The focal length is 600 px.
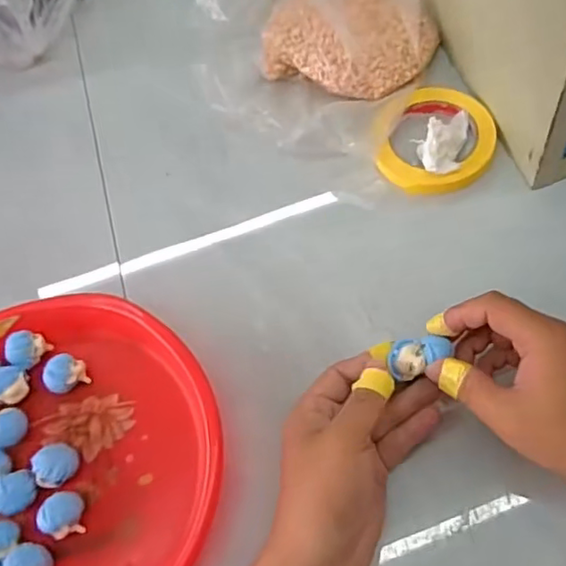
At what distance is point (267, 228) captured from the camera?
514 millimetres

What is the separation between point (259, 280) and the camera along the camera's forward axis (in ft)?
1.634

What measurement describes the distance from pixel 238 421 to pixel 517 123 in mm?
328

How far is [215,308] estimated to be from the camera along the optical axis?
0.489 meters

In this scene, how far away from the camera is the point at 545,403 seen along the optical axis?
0.337 m

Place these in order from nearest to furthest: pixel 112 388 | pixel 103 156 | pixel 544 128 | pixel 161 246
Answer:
pixel 544 128 → pixel 112 388 → pixel 161 246 → pixel 103 156

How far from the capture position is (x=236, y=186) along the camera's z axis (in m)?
0.557

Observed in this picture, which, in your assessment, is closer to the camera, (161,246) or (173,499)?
(173,499)

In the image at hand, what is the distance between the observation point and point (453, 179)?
0.493 metres

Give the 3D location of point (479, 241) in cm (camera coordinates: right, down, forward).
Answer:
(16.4, -3.5, 47.6)

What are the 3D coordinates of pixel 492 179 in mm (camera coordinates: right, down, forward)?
(184, -91, 498)

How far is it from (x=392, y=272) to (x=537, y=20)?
217mm

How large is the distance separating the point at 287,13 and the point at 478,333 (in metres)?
0.371

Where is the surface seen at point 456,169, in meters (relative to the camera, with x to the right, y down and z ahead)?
(0.148, -0.097, 0.488)

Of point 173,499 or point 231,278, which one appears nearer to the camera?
point 173,499

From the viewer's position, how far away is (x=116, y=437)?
46.0 centimetres

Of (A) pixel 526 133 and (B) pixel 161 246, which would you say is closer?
(A) pixel 526 133

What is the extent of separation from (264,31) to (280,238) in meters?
0.223

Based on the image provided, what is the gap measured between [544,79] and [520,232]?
127 mm

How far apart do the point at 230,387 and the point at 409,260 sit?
17.3 cm

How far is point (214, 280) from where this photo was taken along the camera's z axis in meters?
0.501

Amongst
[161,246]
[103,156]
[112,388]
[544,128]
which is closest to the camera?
[544,128]

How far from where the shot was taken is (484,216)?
1.588ft
